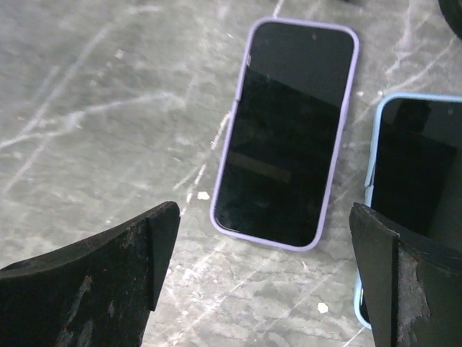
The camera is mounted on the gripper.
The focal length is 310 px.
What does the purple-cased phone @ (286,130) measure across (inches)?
Close to 3.0 in.
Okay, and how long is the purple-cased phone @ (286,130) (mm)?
I'd say 151 mm.
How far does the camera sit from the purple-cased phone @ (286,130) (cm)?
It's about 20.8 cm away.
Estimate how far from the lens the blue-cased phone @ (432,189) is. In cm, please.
Around 19.3 cm.
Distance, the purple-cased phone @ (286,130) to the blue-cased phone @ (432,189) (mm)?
~99 mm
